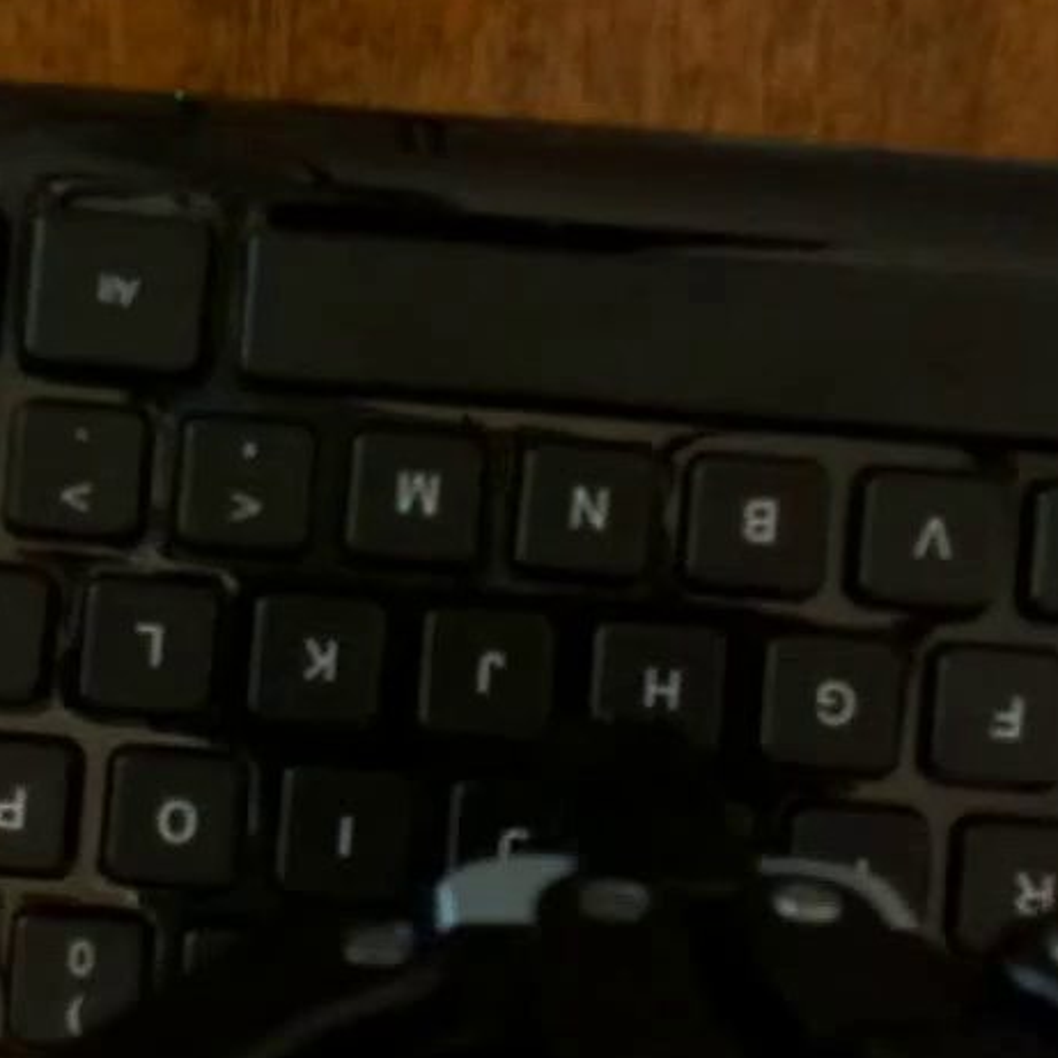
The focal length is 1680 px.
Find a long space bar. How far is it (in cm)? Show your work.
Pixel: (666, 333)
Edges: (755, 423), (767, 258)
Span in pixels = √((767 − 755)² + (423 − 258)²) = 165 px
Actual span ≈ 1.8 cm
Depth = focal length × actual span ÷ span in pixels = 1680 × 1.8 ÷ 165 = 18.3 cm
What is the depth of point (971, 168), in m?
0.191
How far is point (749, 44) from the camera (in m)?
0.200
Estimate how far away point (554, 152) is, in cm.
19.0
